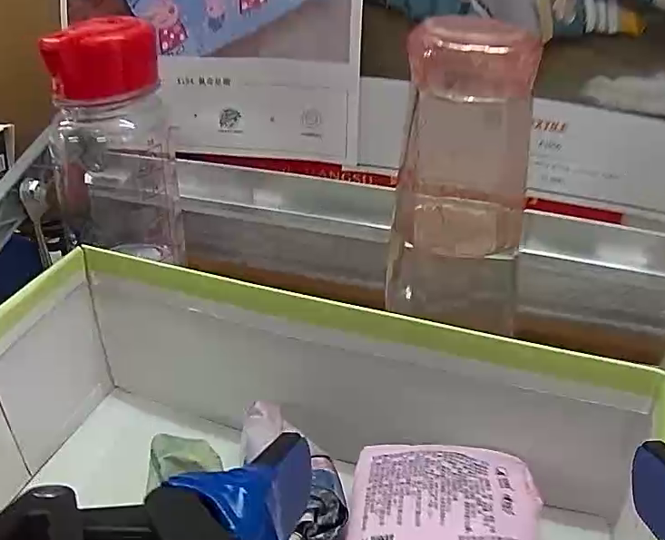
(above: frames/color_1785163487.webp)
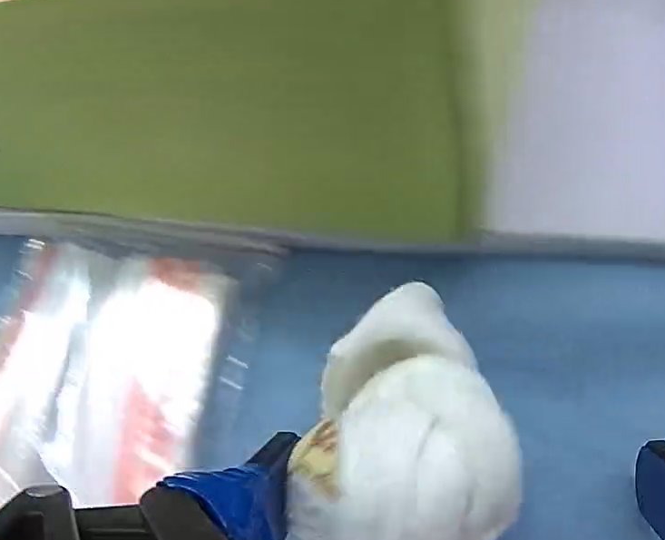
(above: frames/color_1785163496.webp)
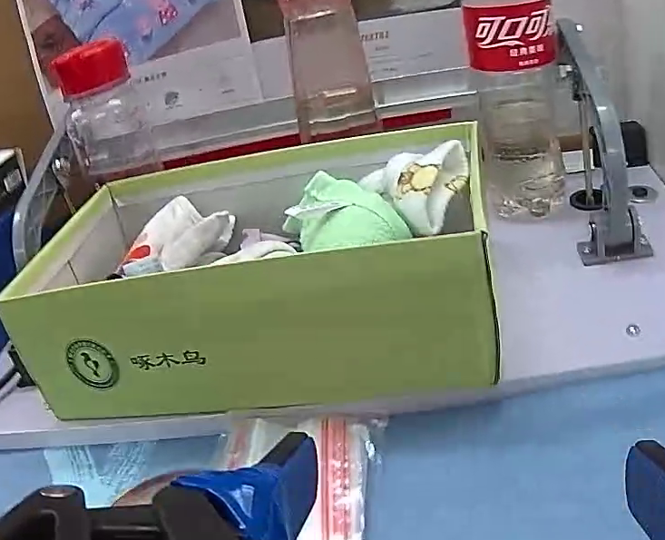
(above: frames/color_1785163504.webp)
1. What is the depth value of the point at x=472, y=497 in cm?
29.9
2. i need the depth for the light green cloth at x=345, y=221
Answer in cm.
36.4
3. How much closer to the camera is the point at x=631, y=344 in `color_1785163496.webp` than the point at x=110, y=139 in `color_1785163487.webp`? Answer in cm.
14.6
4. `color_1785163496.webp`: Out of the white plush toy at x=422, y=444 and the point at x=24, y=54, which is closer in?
white plush toy at x=422, y=444
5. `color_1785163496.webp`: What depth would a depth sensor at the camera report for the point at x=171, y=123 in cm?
15.2
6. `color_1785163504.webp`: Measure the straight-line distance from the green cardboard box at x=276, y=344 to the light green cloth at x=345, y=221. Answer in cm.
7.5
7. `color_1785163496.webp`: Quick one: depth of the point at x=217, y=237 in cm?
19.8
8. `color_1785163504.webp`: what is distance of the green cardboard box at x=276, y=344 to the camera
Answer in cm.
34.6
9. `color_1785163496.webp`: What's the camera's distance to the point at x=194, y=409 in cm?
18.5
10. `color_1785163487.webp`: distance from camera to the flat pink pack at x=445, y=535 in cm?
23.3
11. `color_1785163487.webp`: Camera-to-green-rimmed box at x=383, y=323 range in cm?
27.0
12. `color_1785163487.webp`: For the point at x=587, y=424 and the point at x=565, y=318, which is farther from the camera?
point at x=565, y=318
